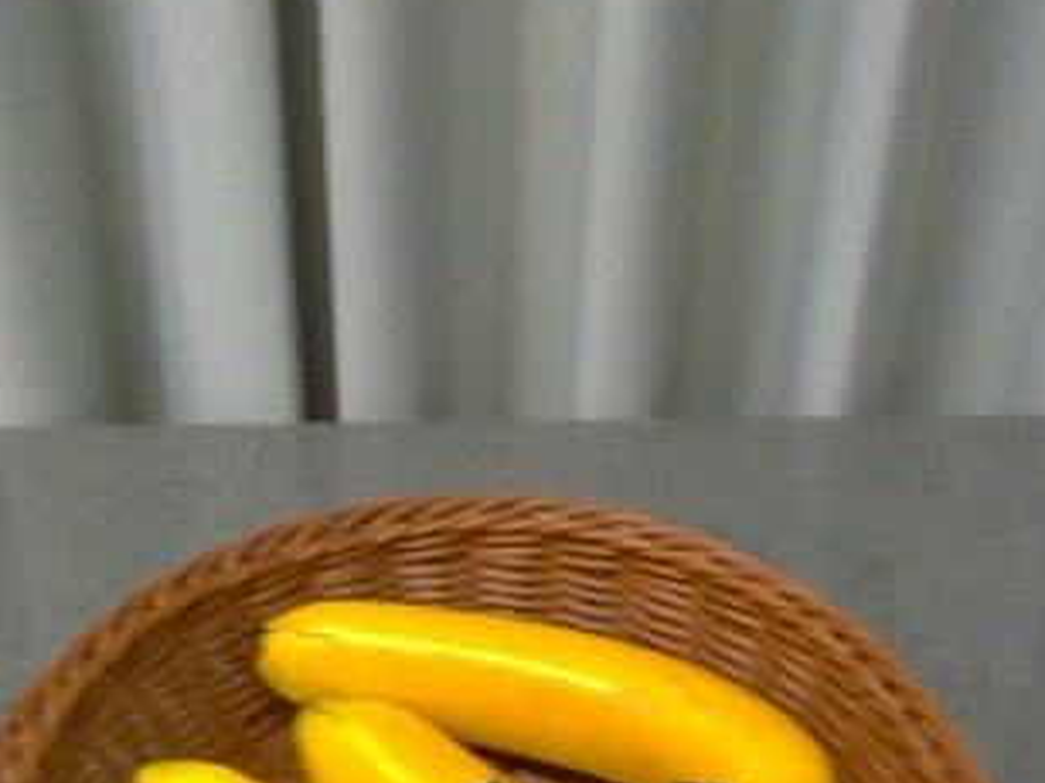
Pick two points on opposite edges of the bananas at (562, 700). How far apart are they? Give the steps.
Physical size ≈ 4.1 cm
Opposite edges: (540, 765), (584, 636)
Apparent size = sqrt((584 - 540)^2 + (765 - 636)^2) = 136 px
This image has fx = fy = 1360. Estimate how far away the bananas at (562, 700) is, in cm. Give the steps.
Distance from the camera = focal length * physical size / apparent size = 1360 * 4.1 / 136 = 41.0 cm
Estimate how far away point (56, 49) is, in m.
0.594
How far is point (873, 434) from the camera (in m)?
0.654
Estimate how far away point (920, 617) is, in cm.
51.7
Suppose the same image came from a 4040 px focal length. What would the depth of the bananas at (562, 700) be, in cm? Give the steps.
Distance from the camera = focal length * physical size / apparent size = 4040 * 4.1 / 136 = 121.8 cm
